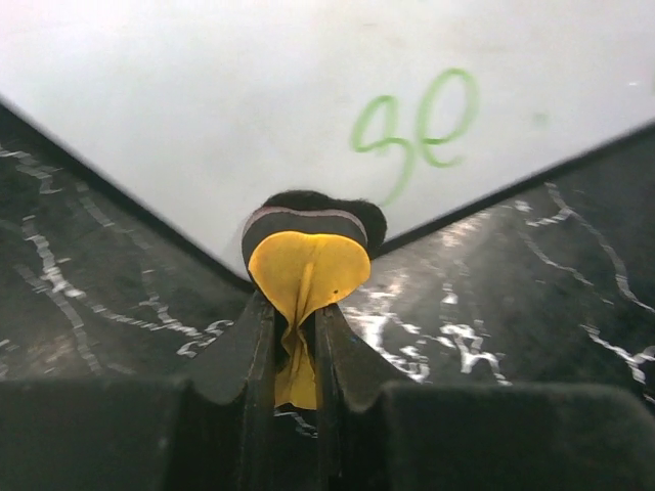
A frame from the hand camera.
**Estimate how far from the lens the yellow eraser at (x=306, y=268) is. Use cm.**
11.9 cm

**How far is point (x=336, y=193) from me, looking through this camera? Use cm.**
12.2 cm

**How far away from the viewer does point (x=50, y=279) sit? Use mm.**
153 mm

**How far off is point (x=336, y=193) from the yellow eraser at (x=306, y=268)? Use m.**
0.022 m

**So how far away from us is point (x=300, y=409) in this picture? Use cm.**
16.2 cm

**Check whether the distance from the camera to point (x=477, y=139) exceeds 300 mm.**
no

